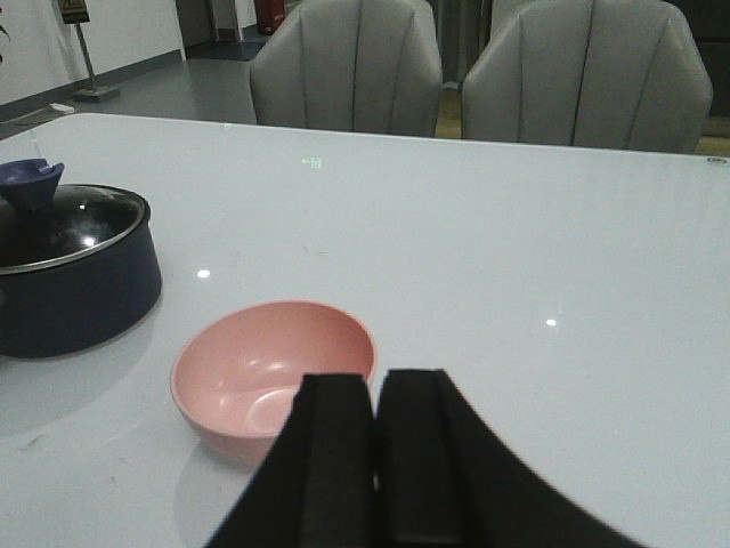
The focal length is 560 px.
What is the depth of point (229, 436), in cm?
32.8
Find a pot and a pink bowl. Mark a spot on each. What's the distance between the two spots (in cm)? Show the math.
Pot: pixel (80, 271), depth ≈ 43.6 cm
Pink bowl: pixel (236, 376), depth ≈ 39.9 cm
Offset in the image plane ≈ 14.9 cm
Depth offset = 43.6 - 39.9 = 3.7 cm
Distance = √(offset in the image plane² + depth offset²) = √(14.9² + 3.7²) = 15.4 cm
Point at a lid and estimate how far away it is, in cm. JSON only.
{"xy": [89, 217], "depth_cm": 47.6}
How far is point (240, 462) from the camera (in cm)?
37.1
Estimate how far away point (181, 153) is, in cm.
89.1
